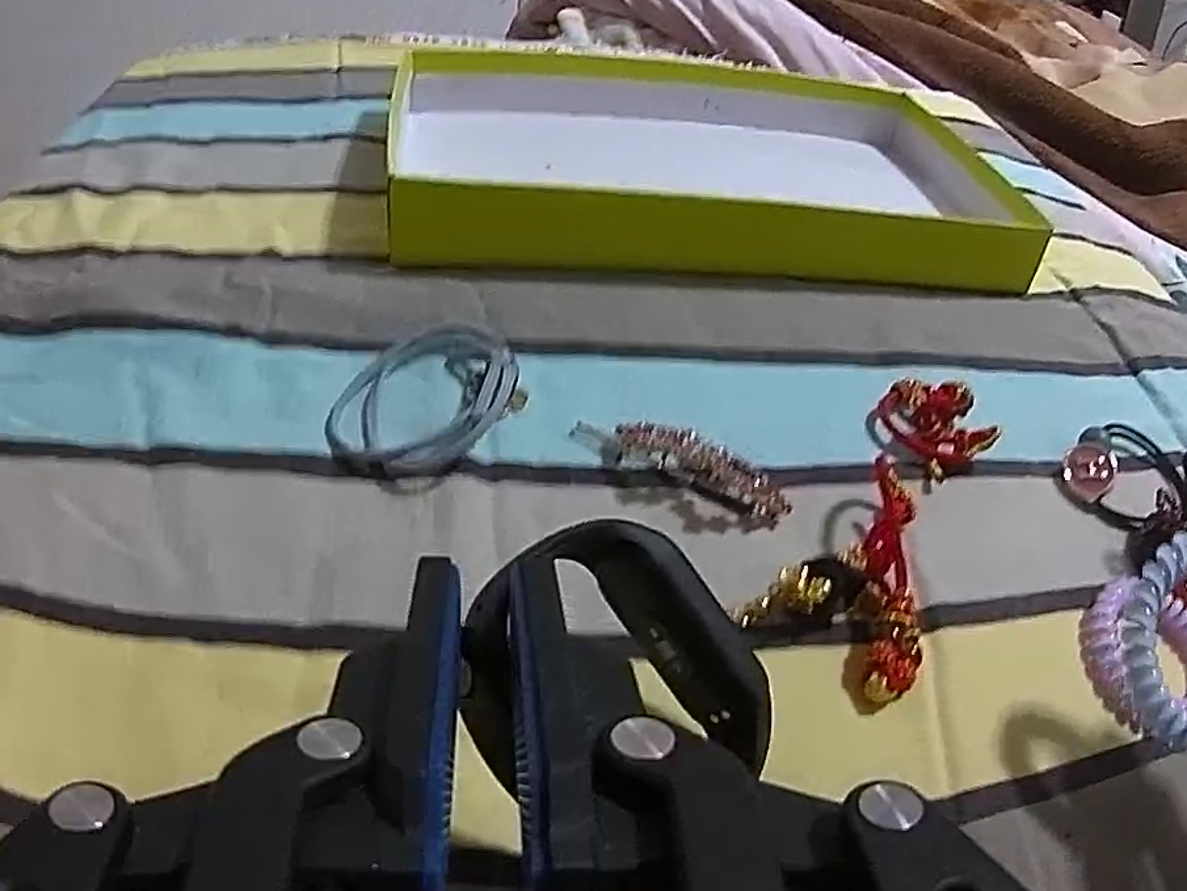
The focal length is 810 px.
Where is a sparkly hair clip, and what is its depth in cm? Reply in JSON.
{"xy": [691, 461], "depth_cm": 21.1}
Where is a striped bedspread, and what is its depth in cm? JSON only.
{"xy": [66, 537], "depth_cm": 18.2}
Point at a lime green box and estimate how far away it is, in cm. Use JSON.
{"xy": [525, 158], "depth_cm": 35.2}
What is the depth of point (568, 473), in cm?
21.2
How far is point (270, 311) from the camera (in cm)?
25.7
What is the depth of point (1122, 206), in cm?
53.8
